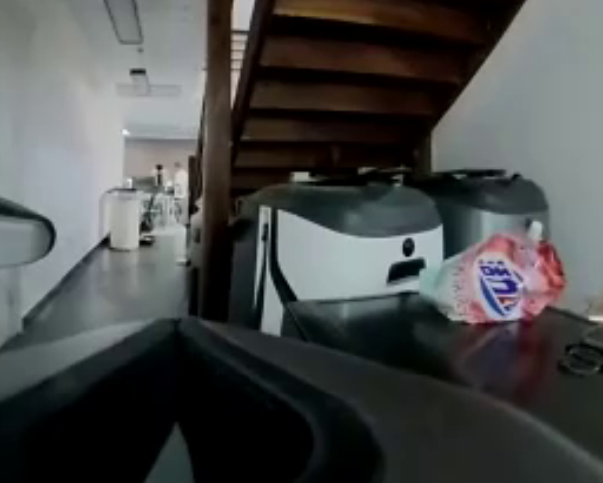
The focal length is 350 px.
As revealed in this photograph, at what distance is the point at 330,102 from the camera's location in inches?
74.34

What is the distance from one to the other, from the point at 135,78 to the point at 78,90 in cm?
92.5

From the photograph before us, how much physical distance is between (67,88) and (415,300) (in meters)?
3.085

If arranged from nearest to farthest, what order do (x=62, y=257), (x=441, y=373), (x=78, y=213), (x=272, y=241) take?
1. (x=441, y=373)
2. (x=272, y=241)
3. (x=62, y=257)
4. (x=78, y=213)

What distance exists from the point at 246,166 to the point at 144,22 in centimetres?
197.6

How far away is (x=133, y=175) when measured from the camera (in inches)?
186.07

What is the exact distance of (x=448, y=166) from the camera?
7.366 ft

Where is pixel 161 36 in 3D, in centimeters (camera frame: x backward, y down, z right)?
(-301.8, -208.9, -134.4)

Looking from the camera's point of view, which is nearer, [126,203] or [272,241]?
[272,241]

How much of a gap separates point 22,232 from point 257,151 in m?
2.101

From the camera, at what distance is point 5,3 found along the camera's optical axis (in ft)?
3.820

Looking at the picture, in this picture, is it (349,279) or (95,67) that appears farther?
(95,67)

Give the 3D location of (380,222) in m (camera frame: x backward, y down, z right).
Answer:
(-1.030, -0.048, 0.218)

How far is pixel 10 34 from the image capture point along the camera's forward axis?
129.7 cm

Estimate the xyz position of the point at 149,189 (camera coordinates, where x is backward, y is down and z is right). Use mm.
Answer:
(-4805, -703, -2175)

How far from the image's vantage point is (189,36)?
3094mm

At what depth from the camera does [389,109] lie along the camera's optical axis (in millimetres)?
2020

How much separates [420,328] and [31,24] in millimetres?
2573

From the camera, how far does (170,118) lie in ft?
14.174

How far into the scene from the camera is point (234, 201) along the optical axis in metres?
2.291

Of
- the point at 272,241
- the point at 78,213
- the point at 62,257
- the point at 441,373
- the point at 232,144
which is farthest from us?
the point at 78,213

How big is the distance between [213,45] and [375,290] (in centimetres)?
164.8

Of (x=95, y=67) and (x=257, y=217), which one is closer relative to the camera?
(x=257, y=217)
